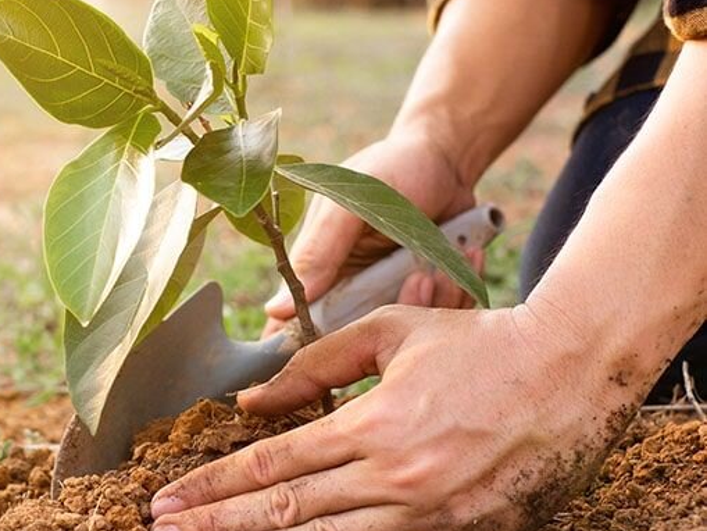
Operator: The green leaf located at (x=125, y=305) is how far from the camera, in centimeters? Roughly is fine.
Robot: 80 centimeters
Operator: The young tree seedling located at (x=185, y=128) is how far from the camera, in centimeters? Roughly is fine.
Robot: 78 centimeters
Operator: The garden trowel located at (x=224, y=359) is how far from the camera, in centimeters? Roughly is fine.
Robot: 94 centimeters
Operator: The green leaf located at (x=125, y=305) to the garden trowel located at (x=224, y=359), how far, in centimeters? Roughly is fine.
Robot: 15 centimeters
